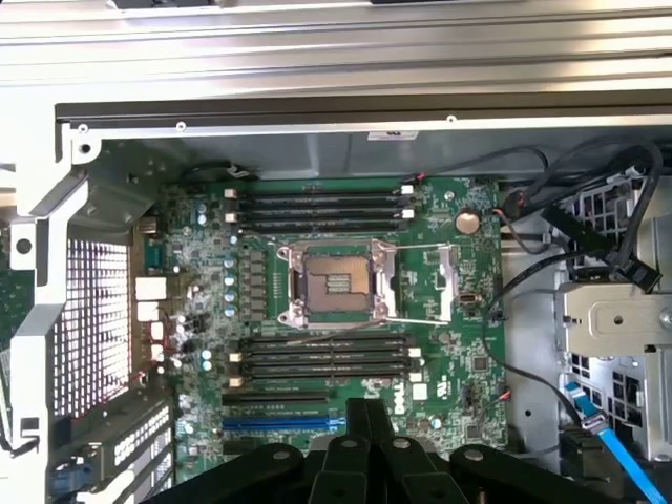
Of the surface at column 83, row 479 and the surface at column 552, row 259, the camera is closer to the surface at column 83, row 479.
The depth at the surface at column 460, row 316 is 36 centimeters.
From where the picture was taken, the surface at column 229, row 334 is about 36 centimeters away.
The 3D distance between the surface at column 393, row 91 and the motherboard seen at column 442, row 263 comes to 16 centimeters.
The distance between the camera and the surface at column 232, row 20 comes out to 38 centimeters.
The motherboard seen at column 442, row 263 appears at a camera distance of 36 centimeters.
